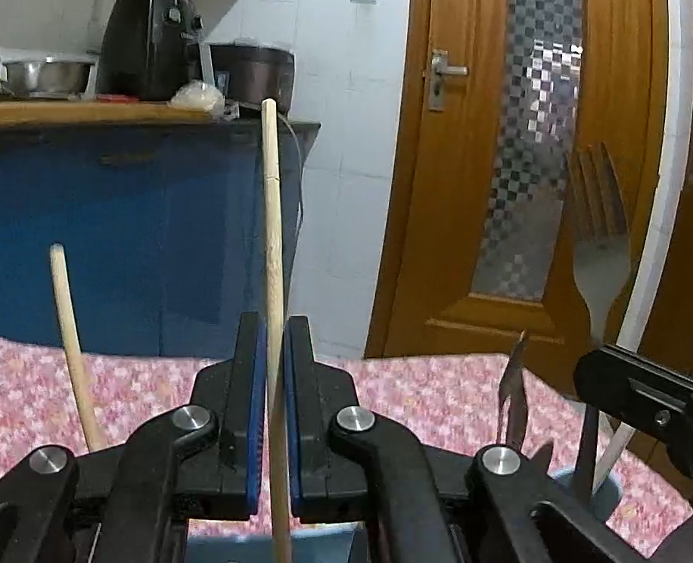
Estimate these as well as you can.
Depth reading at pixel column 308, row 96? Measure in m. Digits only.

1.413

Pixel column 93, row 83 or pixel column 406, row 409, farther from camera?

pixel column 93, row 83

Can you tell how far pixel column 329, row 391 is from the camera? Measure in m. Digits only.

0.096

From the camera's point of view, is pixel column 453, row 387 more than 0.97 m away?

No.

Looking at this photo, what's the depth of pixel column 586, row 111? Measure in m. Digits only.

1.233

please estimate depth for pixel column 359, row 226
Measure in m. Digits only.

1.515

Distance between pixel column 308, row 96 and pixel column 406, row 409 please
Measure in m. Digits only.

1.248

